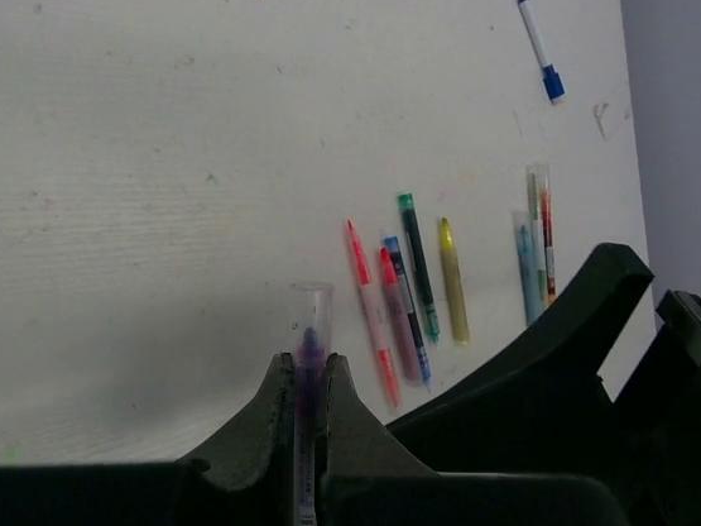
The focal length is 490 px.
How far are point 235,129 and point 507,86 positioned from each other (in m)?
0.291

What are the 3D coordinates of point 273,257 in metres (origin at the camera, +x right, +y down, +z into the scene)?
(-0.048, -0.003, 0.306)

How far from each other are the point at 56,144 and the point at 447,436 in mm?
224

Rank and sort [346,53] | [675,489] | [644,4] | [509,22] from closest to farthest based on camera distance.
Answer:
[675,489] → [346,53] → [509,22] → [644,4]

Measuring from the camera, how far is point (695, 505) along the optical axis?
120 mm

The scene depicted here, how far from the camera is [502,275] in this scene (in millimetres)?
446

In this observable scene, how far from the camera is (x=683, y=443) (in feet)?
0.422

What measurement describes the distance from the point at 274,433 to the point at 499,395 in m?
0.106

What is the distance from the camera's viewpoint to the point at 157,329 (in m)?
0.261

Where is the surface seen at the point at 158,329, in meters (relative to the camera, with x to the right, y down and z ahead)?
(-0.103, 0.036, 0.261)

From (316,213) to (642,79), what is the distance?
1.867 feet

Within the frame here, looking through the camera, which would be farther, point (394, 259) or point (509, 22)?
point (509, 22)

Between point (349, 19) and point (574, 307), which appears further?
point (349, 19)

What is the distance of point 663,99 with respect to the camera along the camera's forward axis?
645 millimetres

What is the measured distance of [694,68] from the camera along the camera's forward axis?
61.9 centimetres

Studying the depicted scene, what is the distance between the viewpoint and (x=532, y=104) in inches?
19.47

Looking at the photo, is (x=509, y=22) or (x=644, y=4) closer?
(x=509, y=22)

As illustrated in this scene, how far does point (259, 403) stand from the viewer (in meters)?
0.100

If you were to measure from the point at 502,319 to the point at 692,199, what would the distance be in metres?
0.381

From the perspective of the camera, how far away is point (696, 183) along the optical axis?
24.70 inches

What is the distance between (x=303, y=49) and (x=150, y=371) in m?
0.225

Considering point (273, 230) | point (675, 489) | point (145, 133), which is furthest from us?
point (273, 230)

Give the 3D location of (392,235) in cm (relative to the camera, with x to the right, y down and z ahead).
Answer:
(3.1, -2.0, 36.8)
